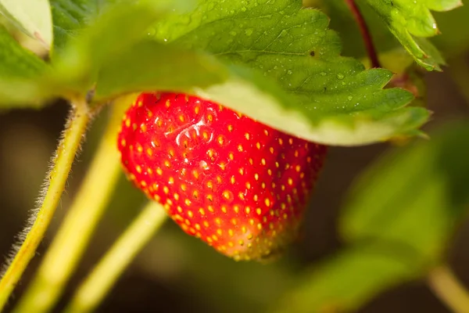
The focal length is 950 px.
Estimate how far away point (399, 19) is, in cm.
12.7
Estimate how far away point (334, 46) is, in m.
0.13
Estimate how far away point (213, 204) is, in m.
0.13
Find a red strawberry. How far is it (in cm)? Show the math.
Location: (220, 171)
Endpoints: (124, 120), (301, 217)
Apparent size = sqrt((301 - 124)**2 + (217 - 120)**2) = 202 px
Real size ~ 2.8 cm
Depth = focal length * real size / apparent size = 950 * 2.8 / 202 = 13.2 cm
